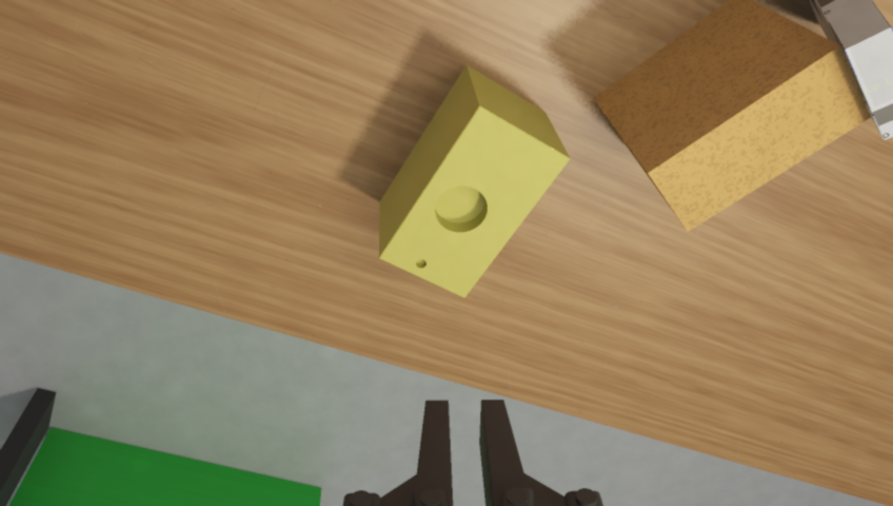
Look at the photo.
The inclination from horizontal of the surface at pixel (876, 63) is 17°.
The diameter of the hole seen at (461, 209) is 3 cm.
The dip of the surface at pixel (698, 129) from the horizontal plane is 90°.
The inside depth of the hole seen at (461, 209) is 1 cm.
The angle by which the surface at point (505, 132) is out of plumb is 90°.
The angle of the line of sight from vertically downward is 33°.
